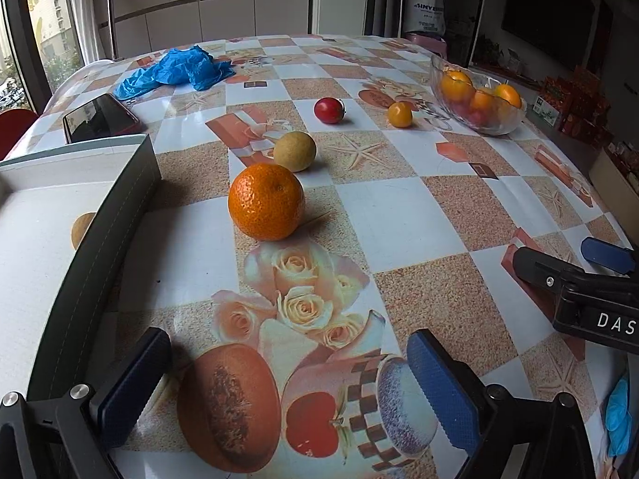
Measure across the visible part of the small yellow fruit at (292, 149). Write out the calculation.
Actual size ≈ 2.6 cm
Edges: (276, 141), (314, 160)
Size in pixels = √((314 - 276)² + (160 - 141)²) = 42 px
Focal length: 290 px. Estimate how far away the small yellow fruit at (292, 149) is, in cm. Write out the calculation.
Depth = focal length · actual size / size in pixels = 290 · 2.6 / 42 = 18.0 cm
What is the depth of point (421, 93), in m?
0.29
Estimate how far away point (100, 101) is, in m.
0.27
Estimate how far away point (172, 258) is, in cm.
14.0
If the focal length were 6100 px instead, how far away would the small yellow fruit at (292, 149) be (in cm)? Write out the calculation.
Depth = focal length · actual size / size in pixels = 6100 · 2.6 / 42 = 377.6 cm
